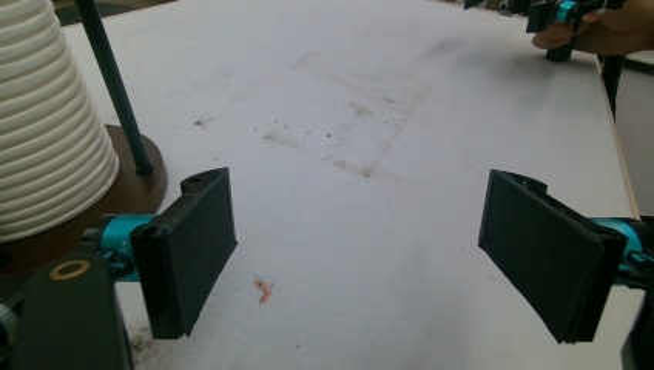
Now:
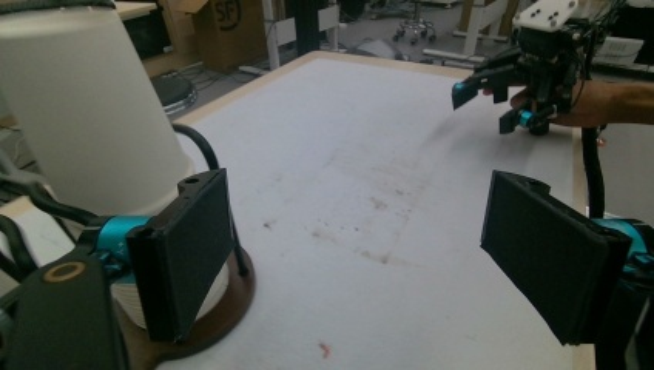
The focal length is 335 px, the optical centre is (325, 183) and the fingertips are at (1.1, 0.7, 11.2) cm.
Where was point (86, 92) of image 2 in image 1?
out of view
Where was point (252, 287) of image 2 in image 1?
[156, 191]
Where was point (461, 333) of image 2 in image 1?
[483, 272]
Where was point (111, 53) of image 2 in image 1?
out of view
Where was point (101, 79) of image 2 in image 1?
out of view
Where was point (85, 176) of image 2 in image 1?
out of view
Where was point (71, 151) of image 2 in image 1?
out of view
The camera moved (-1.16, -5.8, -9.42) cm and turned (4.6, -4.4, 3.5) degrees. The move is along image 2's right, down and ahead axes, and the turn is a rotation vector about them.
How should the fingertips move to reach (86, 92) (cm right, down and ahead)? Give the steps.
In image 1: out of view, so can't triangulate
Depth ≈ 14.4 cm
Right of the camera ≈ -10.4 cm
Down from the camera ≈ -4.0 cm
Offset = (right, down, depth) - fingertips = (-10.4, -4.0, 14.4) - (1.1, 0.7, 11.2) = (-11.5, -4.7, 3.2) cm
Between the fingers? no
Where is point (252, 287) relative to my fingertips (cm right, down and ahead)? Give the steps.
In image 1: (156, 191)
Lens distortion: small
With the camera's turn undone = (156, 191) rotated by (-4.6, 4.4, -3.5) degrees = (188, 227)
Parallax in x = 188 - 252 = -64 px
Pixels from centre = 188 - 325 = -137 px
Depth = (focal length · move right - pixels from centre · move ahead) / parallax = (335 · (-1.16) - (-137) · (-9.42)) / (-64) = (-388.6 - 1290.54) / (-64) = -1679.14 / (-64) = 26.2 cm
Right of the camera = (x - centre x) · depth / focal length = (252 - 325) · 26.2 / 335 = -5.7 cm
Down from the camera = (y - centre y) · depth / focal length = (287 - 183) · 26.2 / 335 = 8.1 cm
Offset = (right, down, depth) - fingertips = (-5.7, 8.1, 26.2) - (1.1, 0.7, 11.2) = (-6.8, 7.4, 15.0) cm
Between the fingers? no
